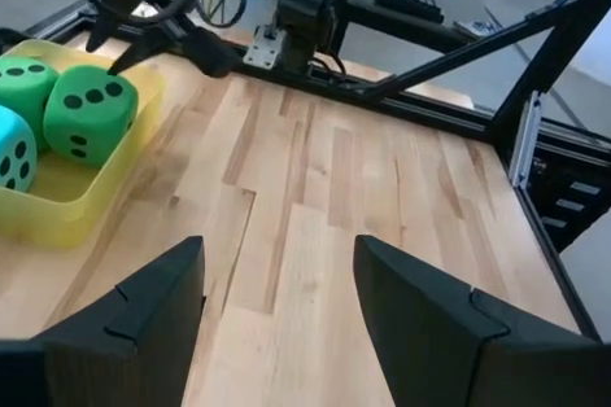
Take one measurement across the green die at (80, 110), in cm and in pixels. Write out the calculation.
True span ~ 7.8 cm
Opposite edges: (51, 96), (124, 132)
Span in pixels = sqrt((124 - 51)**2 + (132 - 96)**2) = 81 px
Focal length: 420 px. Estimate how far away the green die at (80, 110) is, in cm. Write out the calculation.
Distance = focal length * true span / span in pixels = 420 * 7.8 / 81 = 40.4 cm
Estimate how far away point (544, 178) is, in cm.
70.4
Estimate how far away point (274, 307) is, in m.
0.375
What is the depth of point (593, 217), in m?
0.720
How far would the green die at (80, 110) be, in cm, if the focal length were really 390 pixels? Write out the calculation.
Distance = focal length * true span / span in pixels = 390 * 7.8 / 81 = 37.6 cm
